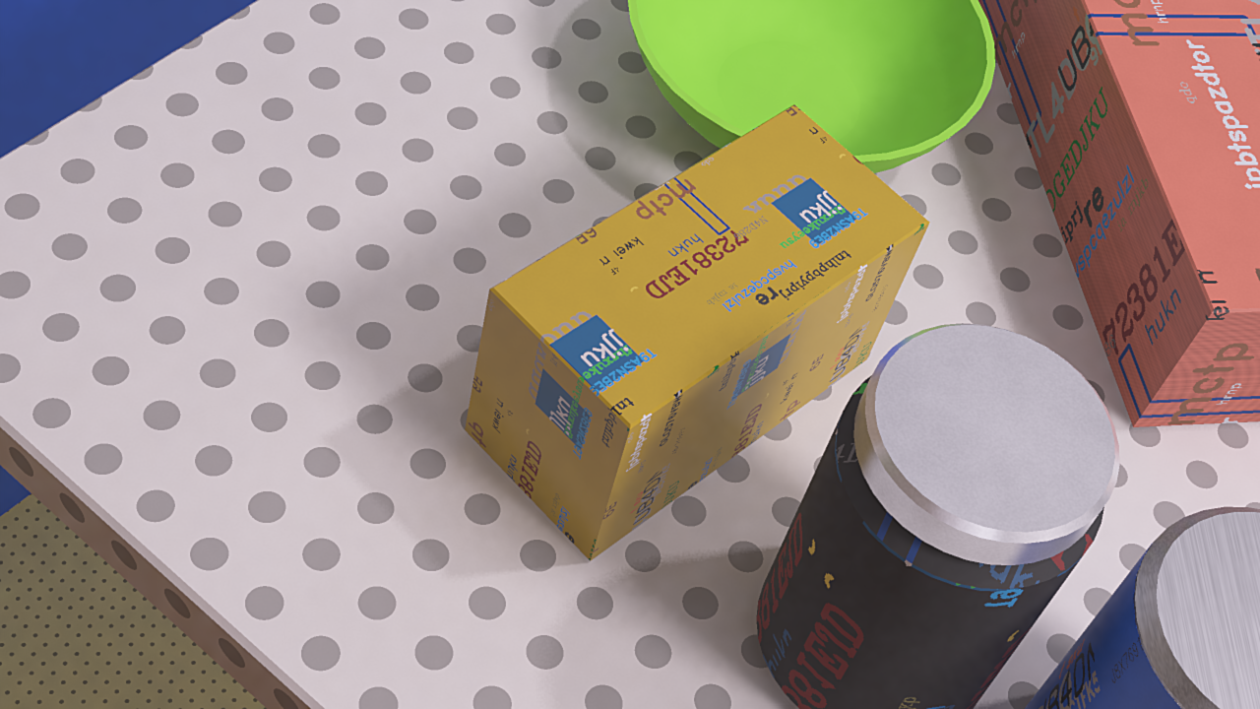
Of the jar at pixel (937, 523) and the bowl at pixel (822, 68), which lies nearer to the camera? Reply in plain English.

Pretty sure it's the jar.

Of the point at (767, 22) and the box at pixel (687, 326), which lies nearer to the camera? Reply in plain English.

Pretty sure it's the box at pixel (687, 326).

Of the point at (771, 152) and the point at (125, 65), which lies nearer to the camera? Reply in plain English.

Pretty sure it's the point at (771, 152).

